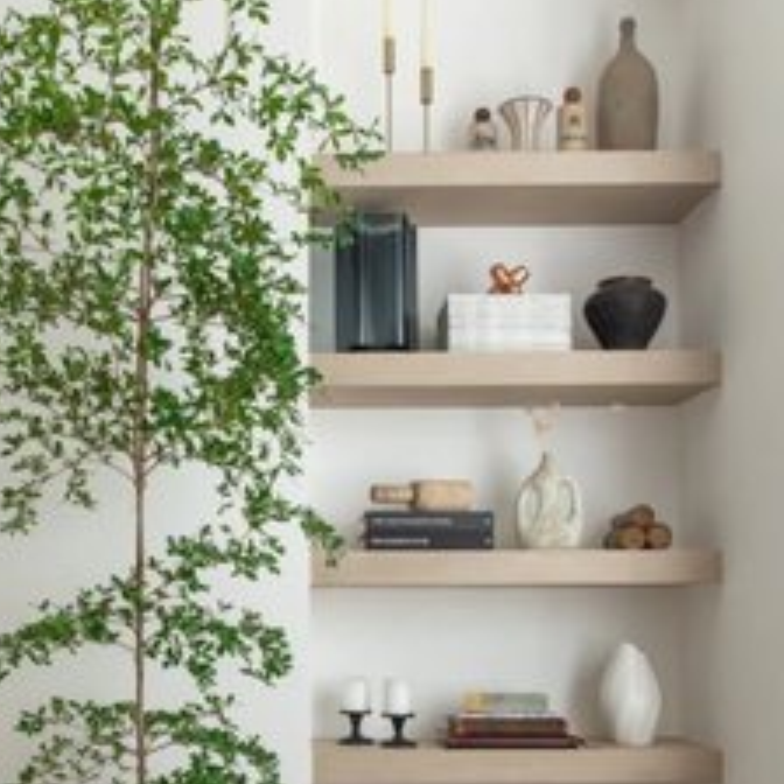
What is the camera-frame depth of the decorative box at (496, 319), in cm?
293.0
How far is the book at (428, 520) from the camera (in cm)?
291.8
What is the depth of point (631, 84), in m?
3.017
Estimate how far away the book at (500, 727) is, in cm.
292.0
